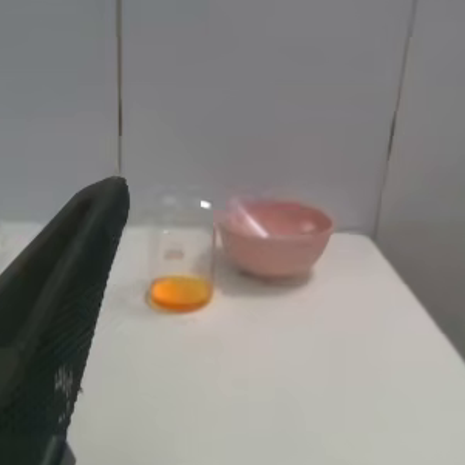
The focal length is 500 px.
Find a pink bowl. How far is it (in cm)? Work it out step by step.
Location: (291, 247)
Opposite edges: (221, 238), (328, 238)
Apparent span = 328 - 221 = 107 px
Actual span: about 12.7 cm
Depth = focal length * actual span / apparent span = 500 * 12.7 / 107 = 59.3 cm
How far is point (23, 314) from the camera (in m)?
0.084
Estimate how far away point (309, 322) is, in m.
0.550
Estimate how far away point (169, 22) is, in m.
0.666
